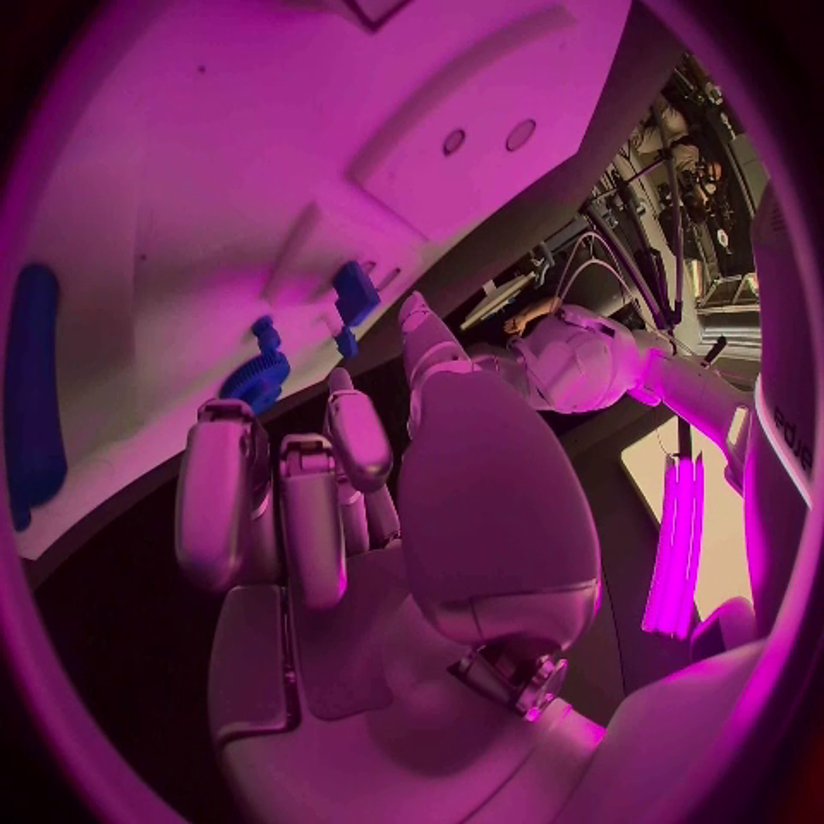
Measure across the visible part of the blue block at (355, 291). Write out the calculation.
Actual size: about 2.2 cm
Opposite edges: (336, 305), (370, 282)
Apparent size = sqrt((370 - 336)^2 + (305 - 282)^2) = 41 px
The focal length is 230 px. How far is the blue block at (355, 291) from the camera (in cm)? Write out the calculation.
Depth = focal length * actual size / apparent size = 230 * 2.2 / 41 = 12.3 cm
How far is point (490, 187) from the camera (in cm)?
12.8
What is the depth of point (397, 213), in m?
0.107
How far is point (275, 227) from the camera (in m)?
0.072
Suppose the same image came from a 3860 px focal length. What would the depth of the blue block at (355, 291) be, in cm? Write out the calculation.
Depth = focal length * actual size / apparent size = 3860 * 2.2 / 41 = 207.1 cm
